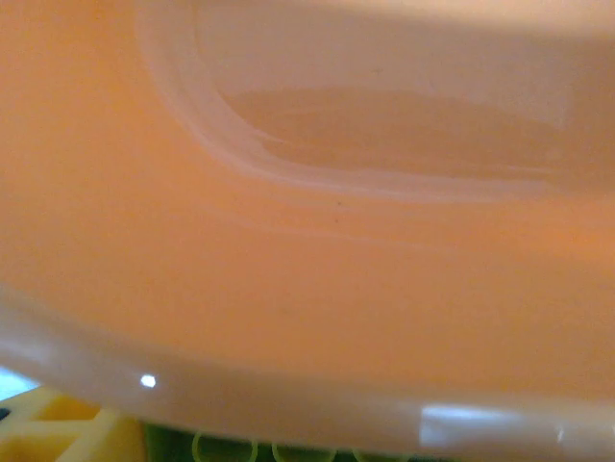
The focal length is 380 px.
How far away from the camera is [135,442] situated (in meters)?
0.063

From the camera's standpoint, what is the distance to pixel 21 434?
5.7 cm
